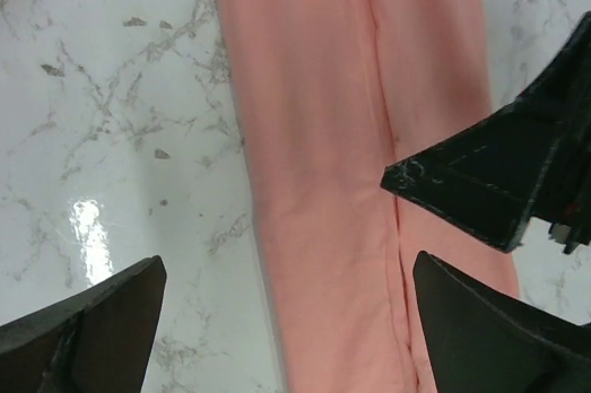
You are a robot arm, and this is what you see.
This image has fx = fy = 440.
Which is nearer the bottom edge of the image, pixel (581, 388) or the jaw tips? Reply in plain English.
Pixel (581, 388) is closer to the bottom edge than the jaw tips.
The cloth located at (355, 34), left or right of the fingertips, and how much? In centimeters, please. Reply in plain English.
5 centimetres to the right to line up with the cloth.
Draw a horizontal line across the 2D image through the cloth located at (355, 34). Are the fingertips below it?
Yes.
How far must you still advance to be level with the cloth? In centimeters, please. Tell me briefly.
Approx. 25 centimetres.
